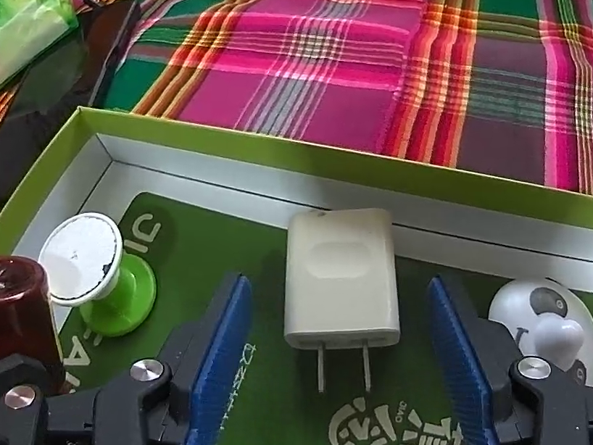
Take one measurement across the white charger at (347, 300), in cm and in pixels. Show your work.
Real size ≈ 3.1 cm
Opposite edges: (286, 301), (397, 300)
Size in pixels = sqrt((397 - 286)^2 + (301 - 300)^2) = 111 px
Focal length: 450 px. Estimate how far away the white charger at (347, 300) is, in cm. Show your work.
Depth = focal length * real size / size in pixels = 450 * 3.1 / 111 = 12.6 cm
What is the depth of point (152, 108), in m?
0.209
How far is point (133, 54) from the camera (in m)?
0.237
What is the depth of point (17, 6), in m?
0.227
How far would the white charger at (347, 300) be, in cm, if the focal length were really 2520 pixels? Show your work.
Depth = focal length * real size / size in pixels = 2520 * 3.1 / 111 = 70.4 cm
